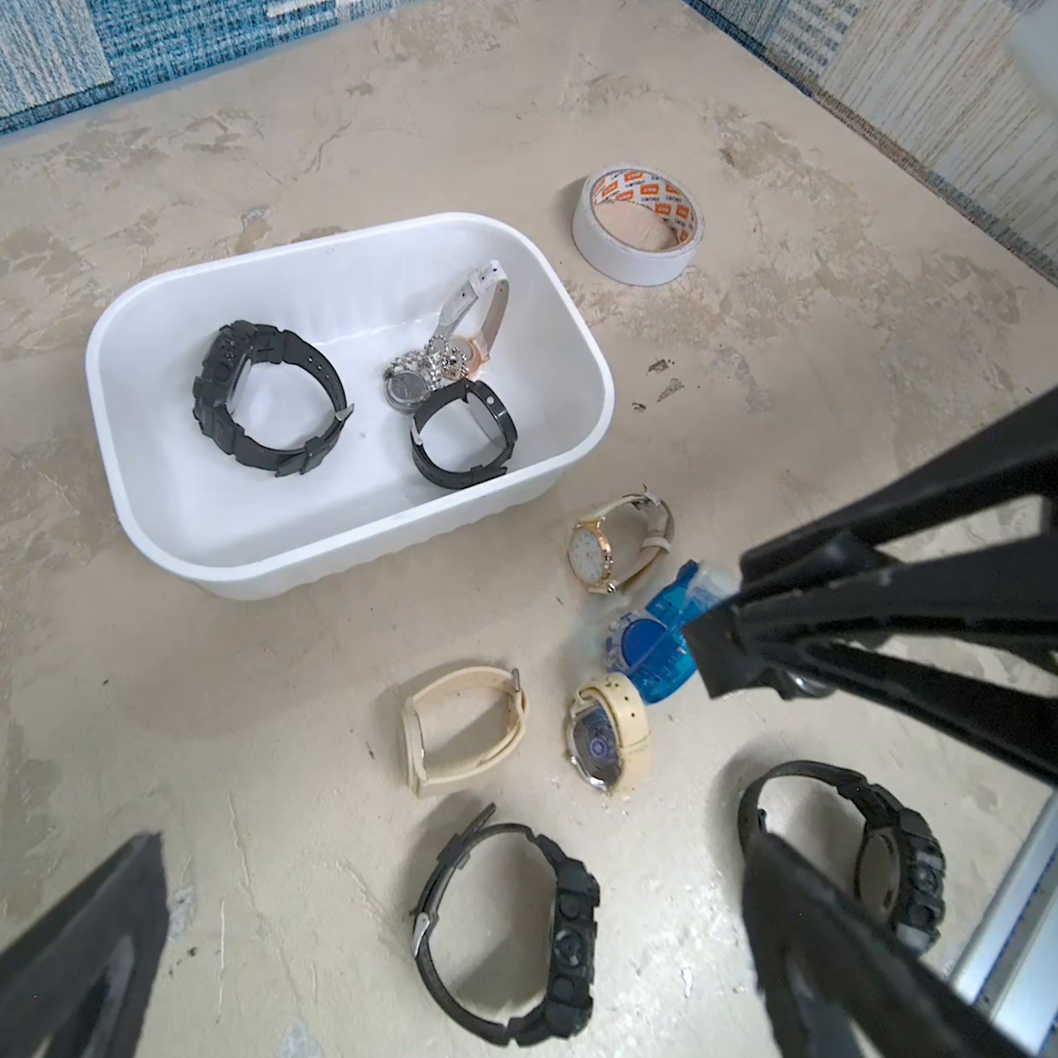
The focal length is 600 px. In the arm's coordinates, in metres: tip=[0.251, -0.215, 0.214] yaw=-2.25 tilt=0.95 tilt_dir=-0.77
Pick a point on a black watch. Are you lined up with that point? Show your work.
Black watch: at (900, 860)
Where the gripper would land if lowered vertically: (409, 852)
Gap right in the image ~ 0.203 m
Gap up in the image ~ -0.005 m
Image right, in the arm's axes = (cos(yaw), sin(yaw)) = (cos(-2.25), sin(-2.25)) = (-0.628, -0.778)
Image up, in the arm's axes = (-sin(yaw), cos(yaw)) = (0.778, -0.628)
Move = gap right * image right + gap up * image up = 0.203 * (-0.628, -0.778) + (-0.005) * (0.778, -0.628) = (-0.131, -0.155) m
New position = tip + move = (0.251, -0.215) + (-0.131, -0.155) = (0.120, -0.370) m
Length of the move = sqrt((-0.131)**2 + (-0.155)**2) = 0.203 m
Lined up (within 0.02 m)? 0.203 >= 0.02, so no
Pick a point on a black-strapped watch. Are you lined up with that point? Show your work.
Black-strapped watch: at (561, 1012)
Where the gripper would land if lowered vertically: (409, 852)
Gap right in the image ~ 0.055 m
Gap up in the image ~ -0.048 m
Image right, in the arm's axes = (cos(yaw), sin(yaw)) = (cos(-2.25), sin(-2.25)) = (-0.628, -0.778)
Image up, in the arm's axes = (-sin(yaw), cos(yaw)) = (0.778, -0.628)
Move = gap right * image right + gap up * image up = 0.055 * (-0.628, -0.778) + (-0.048) * (0.778, -0.628) = (-0.072, -0.013) m
New position = tip + move = (0.251, -0.215) + (-0.072, -0.013) = (0.179, -0.228) m
Length of the move = sqrt((-0.072)**2 + (-0.013)**2) = 0.073 m
Lined up (within 0.02 m)? 0.073 >= 0.02, so no
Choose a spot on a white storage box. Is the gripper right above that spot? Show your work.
White storage box: at (228, 525)
Where the gripper would land if lowered vertically: (409, 852)
Gap right in the image ~ -0.100 m
Gap up in the image ~ 0.144 m
Image right, in the arm's axes = (cos(yaw), sin(yaw)) = (cos(-2.25), sin(-2.25)) = (-0.628, -0.778)
Image up, in the arm's axes = (-sin(yaw), cos(yaw)) = (0.778, -0.628)
Move = gap right * image right + gap up * image up = -0.100 * (-0.628, -0.778) + 0.144 * (0.778, -0.628) = (0.175, -0.013) m
New position = tip + move = (0.251, -0.215) + (0.175, -0.013) = (0.426, -0.228) m
Length of the move = sqrt(0.175**2 + (-0.013)**2) = 0.175 m
Lined up (within 0.02 m)? 0.175 >= 0.02, so no
